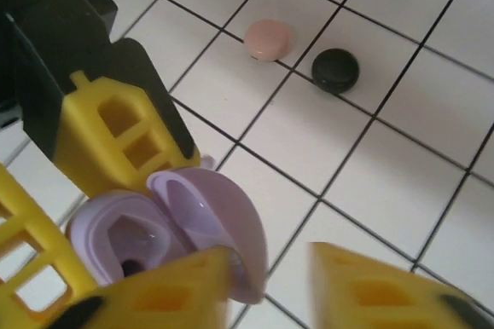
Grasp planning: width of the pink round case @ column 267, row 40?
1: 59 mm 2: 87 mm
1

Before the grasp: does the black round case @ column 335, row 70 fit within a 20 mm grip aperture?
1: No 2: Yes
1

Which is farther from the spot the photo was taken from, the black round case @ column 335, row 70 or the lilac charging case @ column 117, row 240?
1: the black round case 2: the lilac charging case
1

